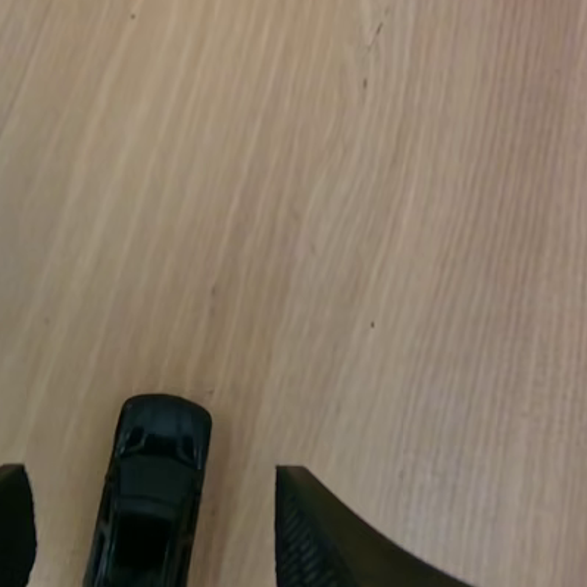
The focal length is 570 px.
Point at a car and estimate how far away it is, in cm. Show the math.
Pixel: (147, 518)
Opposite edges: (98, 511), (195, 530)
Apparent size = sqrt((195 - 98)^2 + (530 - 511)^2) = 99 px
Real size: about 2.7 cm
Depth = focal length * real size / apparent size = 570 * 2.7 / 99 = 15.5 cm
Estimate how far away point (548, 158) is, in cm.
19.8
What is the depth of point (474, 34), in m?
0.204
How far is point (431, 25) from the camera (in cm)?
20.4
